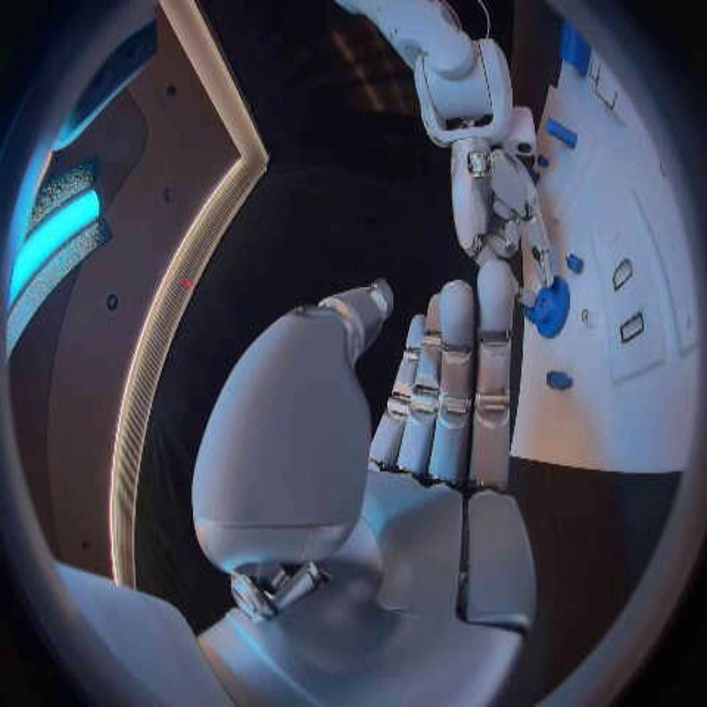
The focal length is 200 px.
camera range to the spot at pixel x=286, y=201: 105.4 centimetres
the spot at pixel x=346, y=171 camera distance: 106.7 centimetres
measured depth of the spot at pixel x=335, y=264: 87.4 centimetres
closer one (the spot at pixel x=230, y=211, the spot at pixel x=221, y=287): the spot at pixel x=221, y=287
distance camera to the spot at pixel x=224, y=240: 97.7 centimetres
the spot at pixel x=302, y=211 depth: 100.5 centimetres
